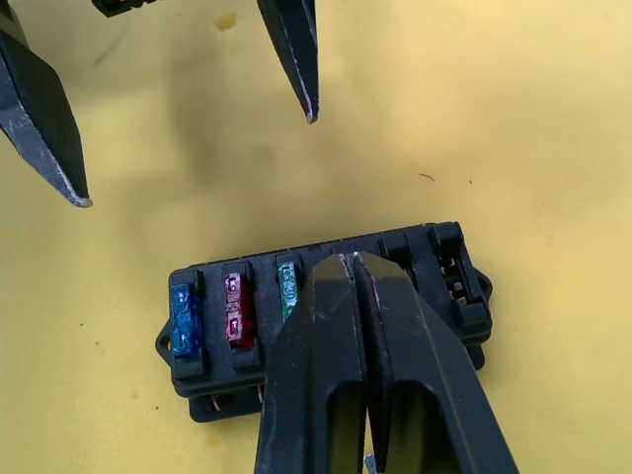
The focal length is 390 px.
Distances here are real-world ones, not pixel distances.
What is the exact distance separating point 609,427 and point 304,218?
0.350ft

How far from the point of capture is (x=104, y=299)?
0.435 ft

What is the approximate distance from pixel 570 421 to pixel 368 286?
76 millimetres

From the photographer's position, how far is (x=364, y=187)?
0.142 metres

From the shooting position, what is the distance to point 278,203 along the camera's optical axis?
0.142 m

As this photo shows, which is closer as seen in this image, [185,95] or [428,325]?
[428,325]

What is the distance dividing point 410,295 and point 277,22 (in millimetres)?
85

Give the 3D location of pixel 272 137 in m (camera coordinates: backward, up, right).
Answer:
(-0.152, 0.039, -0.017)

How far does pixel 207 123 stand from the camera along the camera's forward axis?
0.157m

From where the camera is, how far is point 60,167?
0.104 metres

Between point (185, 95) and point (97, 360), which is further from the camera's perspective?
point (185, 95)

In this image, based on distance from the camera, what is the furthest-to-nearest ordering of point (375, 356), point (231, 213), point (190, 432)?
1. point (231, 213)
2. point (190, 432)
3. point (375, 356)

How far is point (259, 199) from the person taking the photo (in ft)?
0.469

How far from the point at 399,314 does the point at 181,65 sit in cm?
15.4

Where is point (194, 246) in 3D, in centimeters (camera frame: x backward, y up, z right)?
(-13.8, -0.3, -4.3)

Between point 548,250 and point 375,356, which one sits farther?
point 548,250

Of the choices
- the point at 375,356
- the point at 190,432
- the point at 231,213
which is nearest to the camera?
the point at 375,356

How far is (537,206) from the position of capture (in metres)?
0.132

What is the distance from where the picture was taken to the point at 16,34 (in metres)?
0.112

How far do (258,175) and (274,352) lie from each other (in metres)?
0.094

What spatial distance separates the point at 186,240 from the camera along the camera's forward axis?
5.47 inches

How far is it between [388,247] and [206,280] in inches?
2.14

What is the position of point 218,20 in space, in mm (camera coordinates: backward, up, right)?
(-179, 101, -45)
